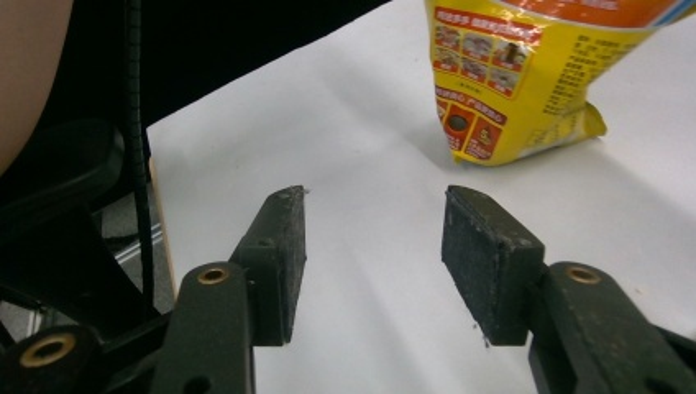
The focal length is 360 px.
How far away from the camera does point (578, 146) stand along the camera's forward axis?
8.92 inches

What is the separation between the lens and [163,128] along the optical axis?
1.208ft

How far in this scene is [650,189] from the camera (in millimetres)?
197

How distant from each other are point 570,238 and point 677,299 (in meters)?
0.049

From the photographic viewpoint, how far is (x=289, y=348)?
199 mm

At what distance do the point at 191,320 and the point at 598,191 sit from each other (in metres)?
0.227

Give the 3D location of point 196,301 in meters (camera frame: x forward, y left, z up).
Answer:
(0.062, 0.026, -0.018)

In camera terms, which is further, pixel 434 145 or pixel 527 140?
pixel 434 145

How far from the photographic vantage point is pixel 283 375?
0.628ft

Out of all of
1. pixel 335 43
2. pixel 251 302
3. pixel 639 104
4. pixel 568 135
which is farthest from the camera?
pixel 335 43

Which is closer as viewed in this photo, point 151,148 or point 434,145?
point 434,145

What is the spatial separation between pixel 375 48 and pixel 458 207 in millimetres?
298

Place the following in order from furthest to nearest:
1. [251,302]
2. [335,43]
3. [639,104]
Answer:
1. [335,43]
2. [639,104]
3. [251,302]

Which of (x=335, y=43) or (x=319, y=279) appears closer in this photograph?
(x=319, y=279)

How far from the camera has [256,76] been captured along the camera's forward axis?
38.1 cm

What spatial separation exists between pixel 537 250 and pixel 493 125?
145mm

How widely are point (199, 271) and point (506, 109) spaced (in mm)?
175

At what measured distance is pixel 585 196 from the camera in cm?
20.6

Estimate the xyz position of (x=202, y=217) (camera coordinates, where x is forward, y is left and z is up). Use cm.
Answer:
(27.9, 11.3, -1.6)

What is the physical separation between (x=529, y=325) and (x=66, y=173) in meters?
0.298

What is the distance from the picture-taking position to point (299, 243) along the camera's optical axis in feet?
0.314

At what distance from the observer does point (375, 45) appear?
0.357 m

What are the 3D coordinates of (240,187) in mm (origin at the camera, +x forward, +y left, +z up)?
(286, 86, 7)
